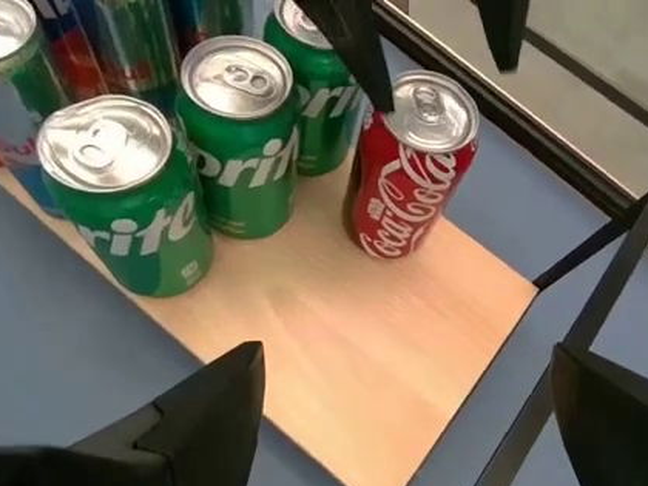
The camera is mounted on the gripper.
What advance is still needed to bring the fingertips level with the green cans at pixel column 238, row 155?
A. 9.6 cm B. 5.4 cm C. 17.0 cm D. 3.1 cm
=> C
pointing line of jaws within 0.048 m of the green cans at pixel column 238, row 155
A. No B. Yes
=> A
